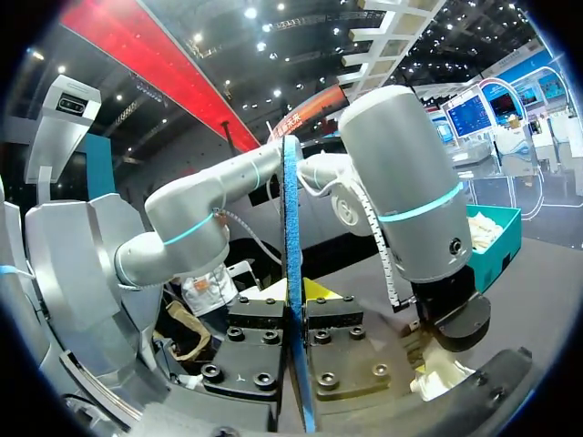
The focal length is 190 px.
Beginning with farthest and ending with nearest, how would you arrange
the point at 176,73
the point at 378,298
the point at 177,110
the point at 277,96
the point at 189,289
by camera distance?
the point at 277,96 > the point at 177,110 > the point at 176,73 > the point at 189,289 > the point at 378,298

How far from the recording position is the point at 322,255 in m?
2.617

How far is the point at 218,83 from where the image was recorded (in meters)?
4.645

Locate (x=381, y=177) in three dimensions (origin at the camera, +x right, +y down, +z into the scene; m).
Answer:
(0.074, -0.027, 0.150)

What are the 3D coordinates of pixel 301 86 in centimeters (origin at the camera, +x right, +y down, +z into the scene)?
(30.5, -450.7, 596.6)

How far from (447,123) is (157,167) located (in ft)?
37.491

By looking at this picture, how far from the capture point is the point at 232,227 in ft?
8.487

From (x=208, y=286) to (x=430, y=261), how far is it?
49.99 inches

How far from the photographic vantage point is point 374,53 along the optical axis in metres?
4.607

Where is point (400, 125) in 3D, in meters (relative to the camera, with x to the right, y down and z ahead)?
(0.088, -0.071, 0.131)

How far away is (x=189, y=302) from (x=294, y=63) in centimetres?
656.4

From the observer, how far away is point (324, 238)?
102.34 inches

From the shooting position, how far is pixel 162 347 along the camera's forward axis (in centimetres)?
66.1

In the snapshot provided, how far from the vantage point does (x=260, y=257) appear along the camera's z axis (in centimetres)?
261.4

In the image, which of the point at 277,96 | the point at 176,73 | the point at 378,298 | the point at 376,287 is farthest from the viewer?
the point at 277,96

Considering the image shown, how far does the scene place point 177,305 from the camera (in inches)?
63.36

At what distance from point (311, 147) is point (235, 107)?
15.816 feet

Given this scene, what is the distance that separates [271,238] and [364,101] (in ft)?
8.398

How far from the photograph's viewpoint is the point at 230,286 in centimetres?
121.5

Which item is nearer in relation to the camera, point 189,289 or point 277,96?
point 189,289

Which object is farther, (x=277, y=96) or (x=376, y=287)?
(x=277, y=96)

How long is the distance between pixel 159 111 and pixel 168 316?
5.704 meters
